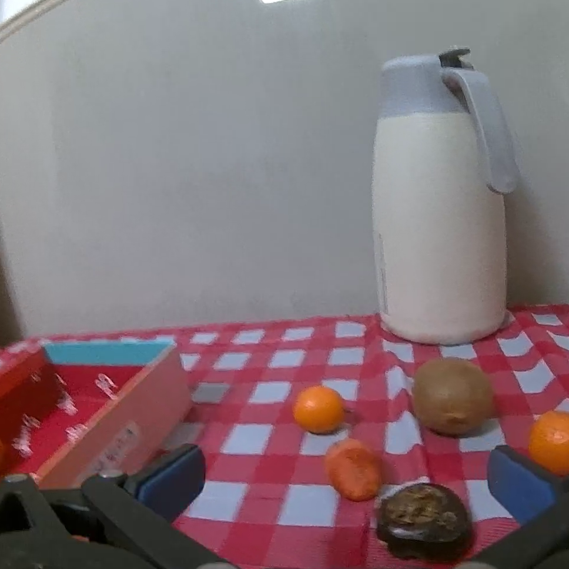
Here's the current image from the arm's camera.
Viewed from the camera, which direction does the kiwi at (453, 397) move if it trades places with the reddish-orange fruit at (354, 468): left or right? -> left
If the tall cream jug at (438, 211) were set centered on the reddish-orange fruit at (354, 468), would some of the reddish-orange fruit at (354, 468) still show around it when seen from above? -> no
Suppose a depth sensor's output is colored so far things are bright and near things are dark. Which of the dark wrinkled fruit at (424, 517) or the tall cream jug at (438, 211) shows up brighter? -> the tall cream jug
